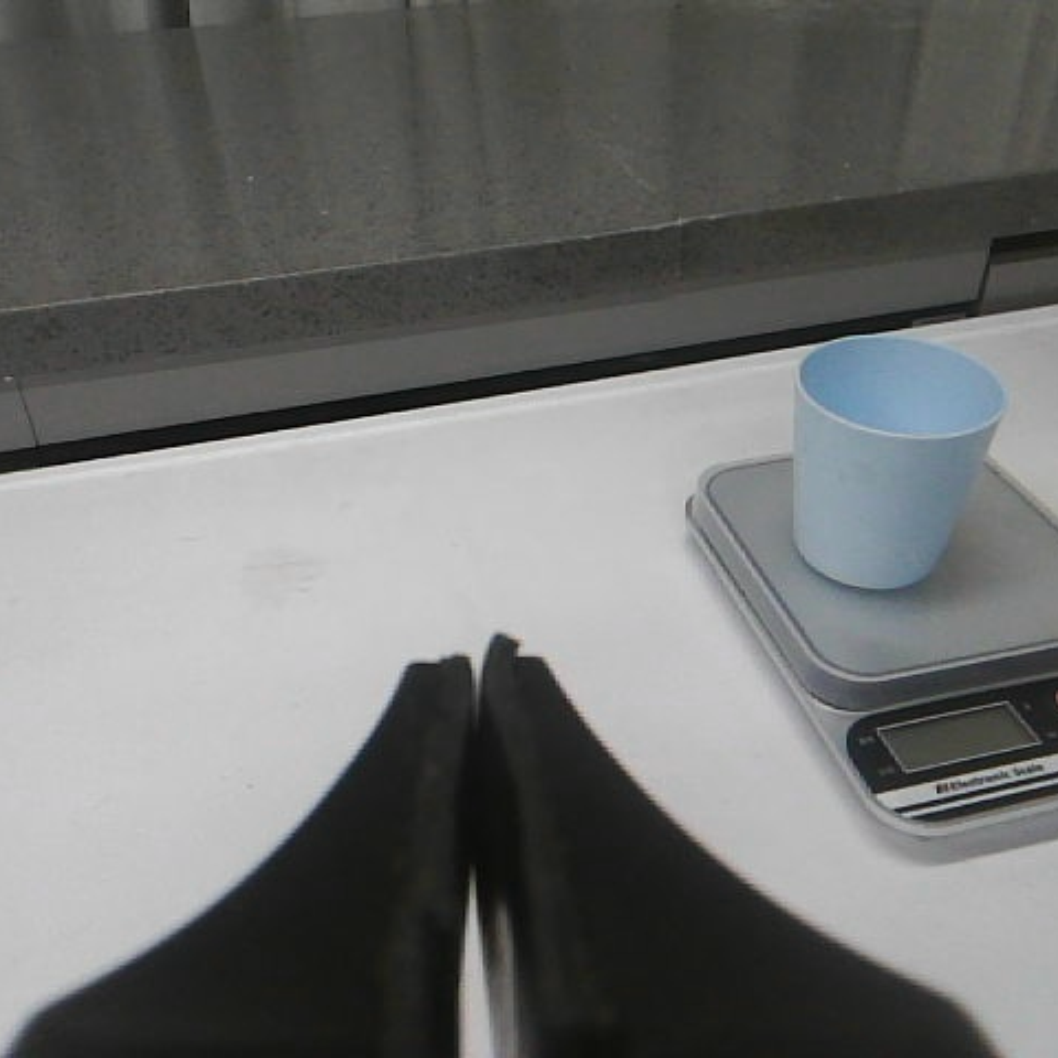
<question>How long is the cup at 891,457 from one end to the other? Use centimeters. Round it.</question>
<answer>About 10 centimetres</answer>
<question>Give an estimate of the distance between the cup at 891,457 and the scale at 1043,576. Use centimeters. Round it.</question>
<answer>About 10 centimetres</answer>
